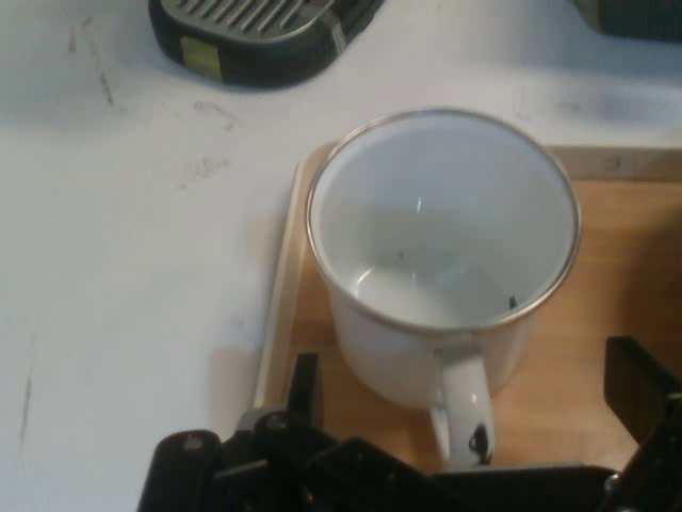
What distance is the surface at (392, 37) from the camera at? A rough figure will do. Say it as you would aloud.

three hundred seventy-four millimetres

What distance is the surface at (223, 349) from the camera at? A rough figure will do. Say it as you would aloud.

two hundred sixty-five millimetres

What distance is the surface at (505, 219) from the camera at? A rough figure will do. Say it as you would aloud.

two hundred thirty-three millimetres

